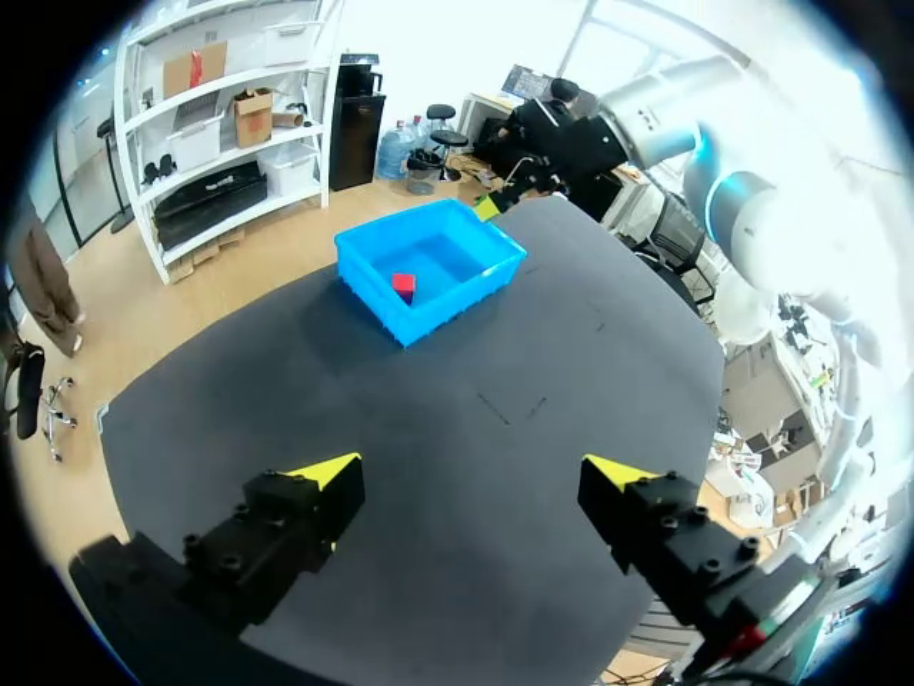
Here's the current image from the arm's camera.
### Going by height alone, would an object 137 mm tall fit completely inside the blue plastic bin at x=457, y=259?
no

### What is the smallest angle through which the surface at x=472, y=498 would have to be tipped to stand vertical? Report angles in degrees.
90 deg

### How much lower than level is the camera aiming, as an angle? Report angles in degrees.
52 deg

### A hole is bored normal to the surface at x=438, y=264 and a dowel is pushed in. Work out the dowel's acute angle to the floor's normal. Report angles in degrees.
2 deg

